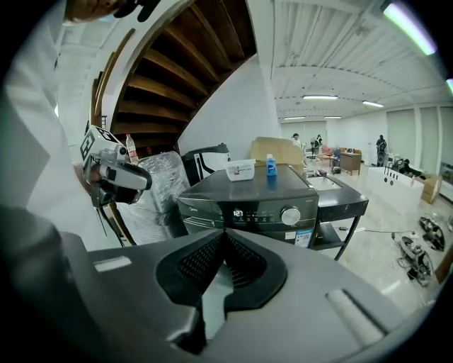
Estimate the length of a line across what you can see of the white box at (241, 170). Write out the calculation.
Physical size ~ 14.7 cm
Edges: (226, 172), (254, 169)
Apparent size = sqrt((254 - 226)**2 + (172 - 169)**2) = 28 px
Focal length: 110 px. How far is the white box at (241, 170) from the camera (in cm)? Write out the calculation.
Distance from the camera = focal length * physical size / apparent size = 110 * 14.7 / 28 = 57.8 cm
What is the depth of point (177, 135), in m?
1.903
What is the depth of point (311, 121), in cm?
432.8
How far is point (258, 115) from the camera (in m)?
1.546
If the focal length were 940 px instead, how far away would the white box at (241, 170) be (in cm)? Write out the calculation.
Distance from the camera = focal length * physical size / apparent size = 940 * 14.7 / 28 = 493.5 cm
